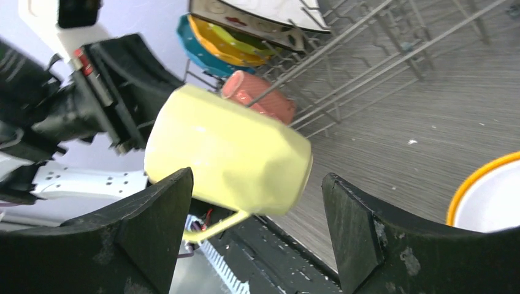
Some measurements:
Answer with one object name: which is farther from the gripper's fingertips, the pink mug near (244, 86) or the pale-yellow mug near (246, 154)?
the pink mug

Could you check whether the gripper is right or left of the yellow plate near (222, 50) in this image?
right

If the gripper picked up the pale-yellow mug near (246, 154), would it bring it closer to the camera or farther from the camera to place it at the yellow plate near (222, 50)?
farther

